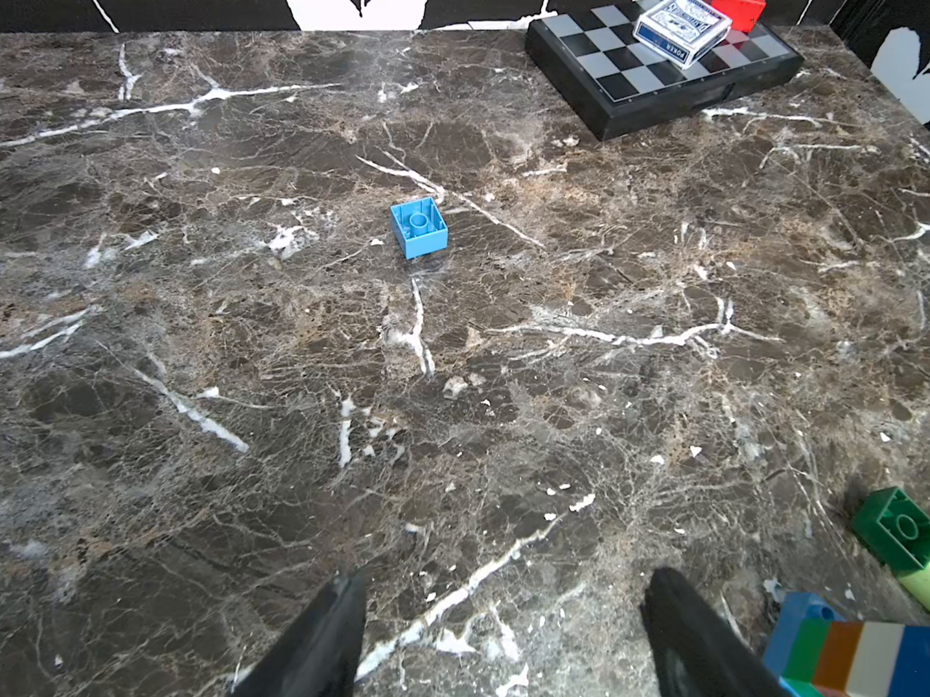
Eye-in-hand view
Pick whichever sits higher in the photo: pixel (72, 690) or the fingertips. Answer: the fingertips
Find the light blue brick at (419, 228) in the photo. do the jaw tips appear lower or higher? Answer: lower
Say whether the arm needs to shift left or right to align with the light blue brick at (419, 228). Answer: left
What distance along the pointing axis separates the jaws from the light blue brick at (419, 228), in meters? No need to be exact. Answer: 0.25 m
